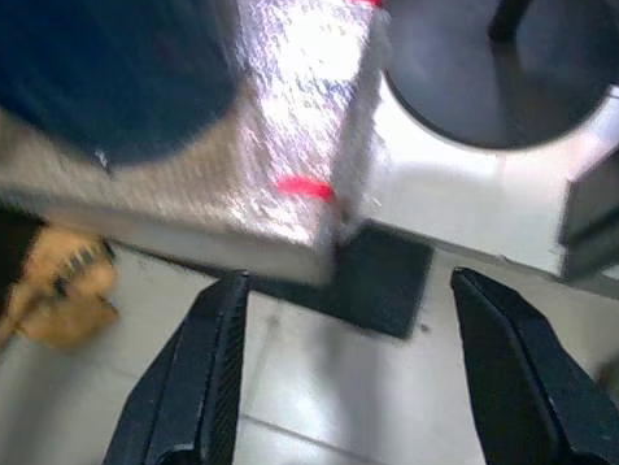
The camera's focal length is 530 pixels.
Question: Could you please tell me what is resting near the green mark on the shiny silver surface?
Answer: The mark on the silver surface is red, not green.

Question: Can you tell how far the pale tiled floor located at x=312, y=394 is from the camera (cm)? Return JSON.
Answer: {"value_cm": 70.5}

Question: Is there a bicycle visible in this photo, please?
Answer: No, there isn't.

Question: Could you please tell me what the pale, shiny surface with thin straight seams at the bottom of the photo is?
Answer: A tiled floor.

